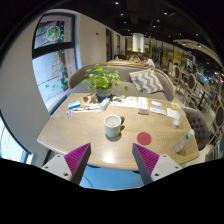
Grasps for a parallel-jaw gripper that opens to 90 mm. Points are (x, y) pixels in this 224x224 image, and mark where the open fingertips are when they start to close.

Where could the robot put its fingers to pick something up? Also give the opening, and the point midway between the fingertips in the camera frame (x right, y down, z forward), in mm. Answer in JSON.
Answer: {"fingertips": [[103, 126], [121, 126]], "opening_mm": 90, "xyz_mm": [2, 77, 448]}

